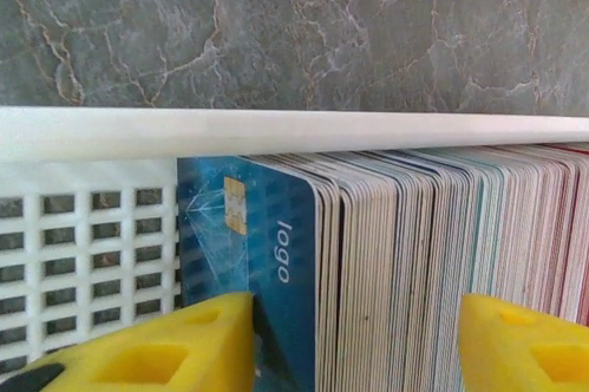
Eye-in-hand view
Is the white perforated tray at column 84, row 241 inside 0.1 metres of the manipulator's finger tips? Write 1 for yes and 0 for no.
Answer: 1
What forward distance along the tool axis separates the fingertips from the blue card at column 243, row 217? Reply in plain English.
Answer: Roughly 0.009 metres.
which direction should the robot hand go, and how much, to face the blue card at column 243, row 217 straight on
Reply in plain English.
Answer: You'd go 0.024 metres to the left and 0.018 metres up.
